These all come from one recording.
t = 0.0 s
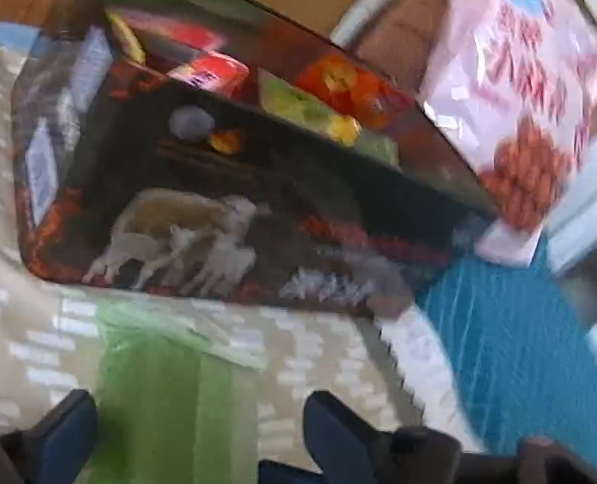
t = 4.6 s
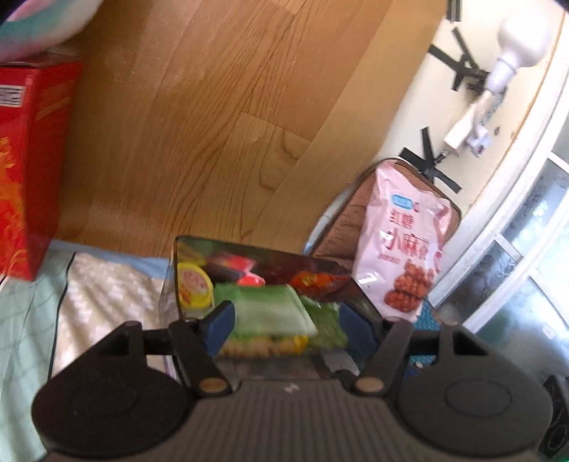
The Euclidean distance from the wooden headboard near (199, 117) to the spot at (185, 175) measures 7.0 cm.
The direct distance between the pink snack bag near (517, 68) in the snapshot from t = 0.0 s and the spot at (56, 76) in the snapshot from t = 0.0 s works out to 30.5 cm.
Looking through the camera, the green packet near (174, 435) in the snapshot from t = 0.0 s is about 13.7 cm away.
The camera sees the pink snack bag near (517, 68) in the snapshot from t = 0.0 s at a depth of 36.1 cm.
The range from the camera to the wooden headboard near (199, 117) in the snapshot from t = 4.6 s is 23.4 cm.
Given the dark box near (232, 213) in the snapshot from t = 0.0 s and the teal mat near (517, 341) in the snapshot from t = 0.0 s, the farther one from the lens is the teal mat.
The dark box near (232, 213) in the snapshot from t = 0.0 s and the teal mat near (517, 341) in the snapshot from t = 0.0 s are 27.6 cm apart.
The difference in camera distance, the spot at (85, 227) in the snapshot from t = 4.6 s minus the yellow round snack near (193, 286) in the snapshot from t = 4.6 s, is 6.5 cm.
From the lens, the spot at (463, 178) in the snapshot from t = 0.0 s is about 28.3 cm away.
